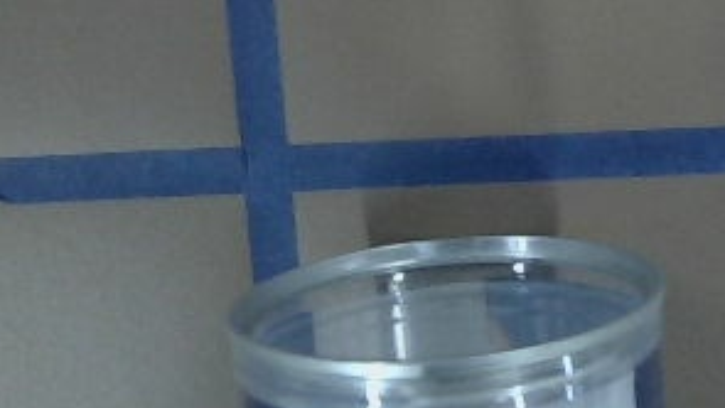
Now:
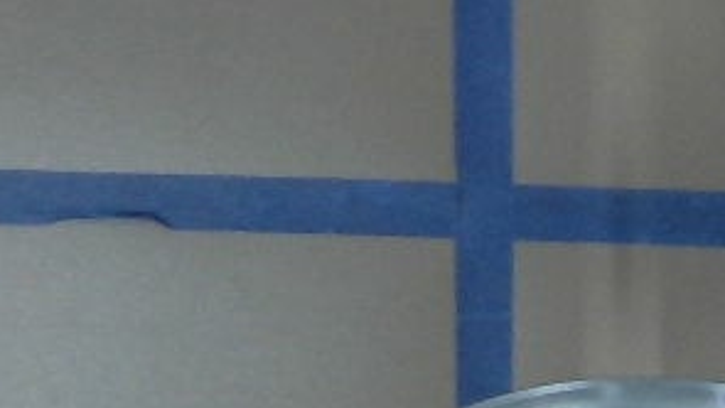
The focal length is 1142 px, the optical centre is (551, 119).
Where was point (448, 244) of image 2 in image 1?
[239, 199]
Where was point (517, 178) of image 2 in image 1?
[291, 139]
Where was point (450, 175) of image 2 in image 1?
[236, 141]
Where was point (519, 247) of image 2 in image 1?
[298, 196]
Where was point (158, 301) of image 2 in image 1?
[4, 265]
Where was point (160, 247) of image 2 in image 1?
[3, 219]
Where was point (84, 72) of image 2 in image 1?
out of view
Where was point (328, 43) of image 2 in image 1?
[126, 39]
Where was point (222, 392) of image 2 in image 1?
[63, 338]
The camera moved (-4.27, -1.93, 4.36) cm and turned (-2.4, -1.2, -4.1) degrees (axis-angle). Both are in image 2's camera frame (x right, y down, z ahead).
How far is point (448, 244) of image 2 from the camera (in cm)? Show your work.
Match in image 1: (239, 199)
Lens distortion: small
Corrected for the turn = (239, 199) rotated by (2.4, 1.2, 4.1) degrees = (262, 129)
Shift in x = 262 - 448 = -186 px
Pixels from centre = 262 - 551 = -289 px
Depth = (focal length * move right - pixels from centre * move ahead) / shift = (1142 * (-4.27) - (-289) * 4.36) / (-186) = (-4876.34 - (-1260.04)) / (-186) = -3616.3 / (-186) = 19.4 cm
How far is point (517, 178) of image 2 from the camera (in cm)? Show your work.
Match in image 1: (291, 139)
Lens distortion: small
Corrected for the turn = (291, 139) rotated by (2.4, 1.2, 4.1) degrees = (317, 73)
Shift in x = 317 - 517 = -200 px
Pixels from centre = 317 - 551 = -234 px
Depth = (focal length * move right - pixels from centre * move ahead) / shift = (1142 * (-4.27) - (-234) * 4.36) / (-200) = (-4876.34 - (-1020.24)) / (-200) = -3856.1 / (-200) = 19.3 cm
